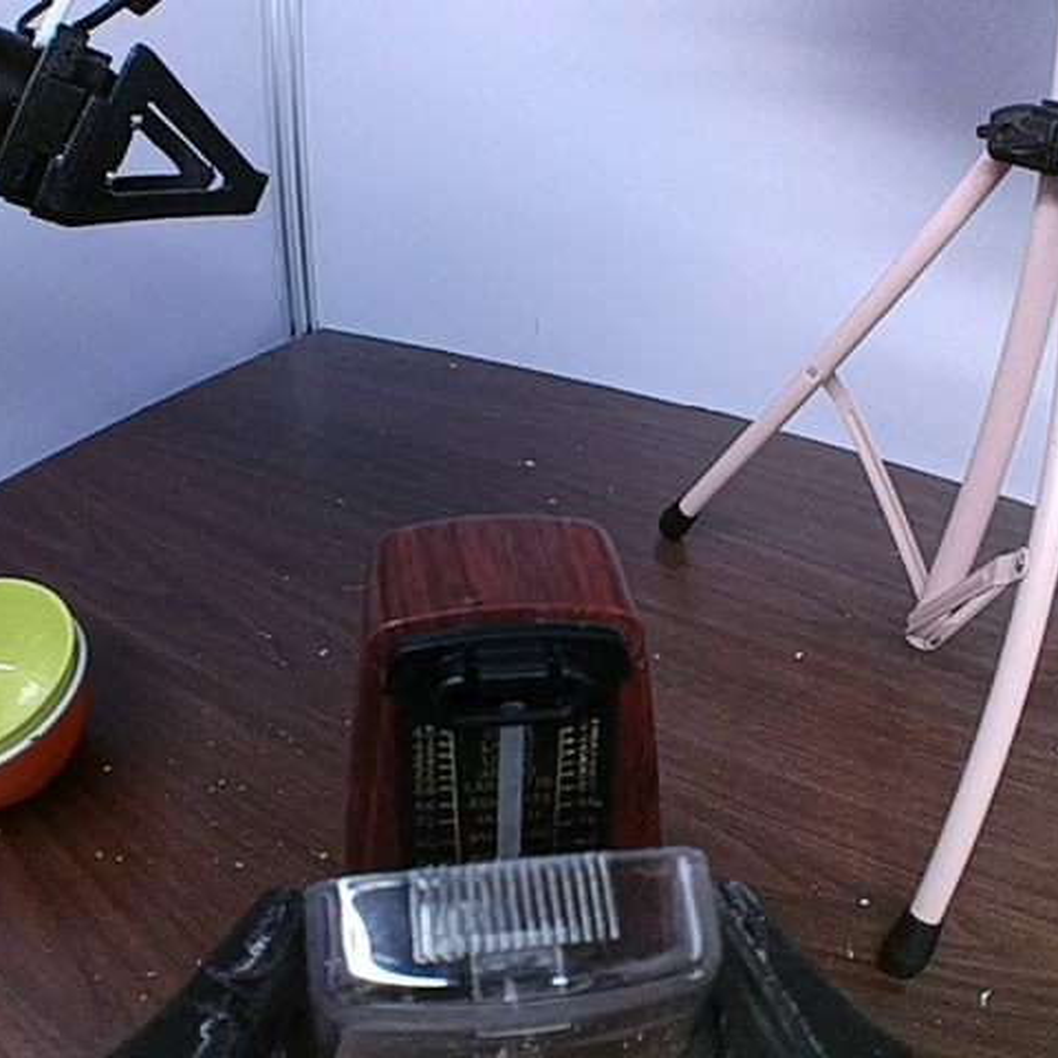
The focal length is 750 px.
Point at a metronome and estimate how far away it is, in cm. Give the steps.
Position in the image: (505, 706)
Endpoints: (359, 700), (646, 675)
Size in pixels = sqrt((646 - 359)^2 + (700 - 675)^2) = 288 px
Real size: about 4.0 cm
Depth = focal length * real size / size in pixels = 750 * 4.0 / 288 = 10.4 cm
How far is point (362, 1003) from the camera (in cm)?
6.1
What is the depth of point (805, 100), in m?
0.492
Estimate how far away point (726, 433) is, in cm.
60.7
